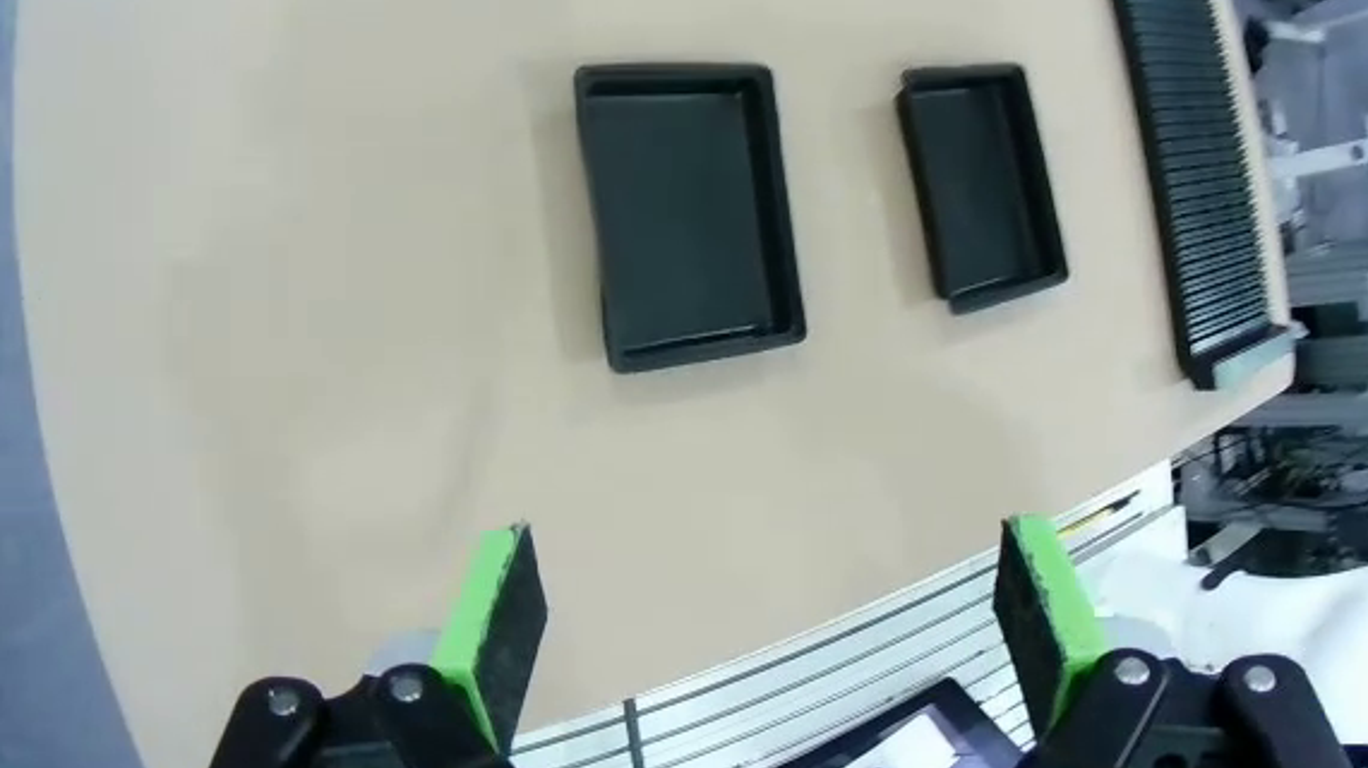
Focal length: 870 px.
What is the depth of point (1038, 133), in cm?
70.1
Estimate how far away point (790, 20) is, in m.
0.62
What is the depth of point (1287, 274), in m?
1.84
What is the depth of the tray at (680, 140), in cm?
58.2
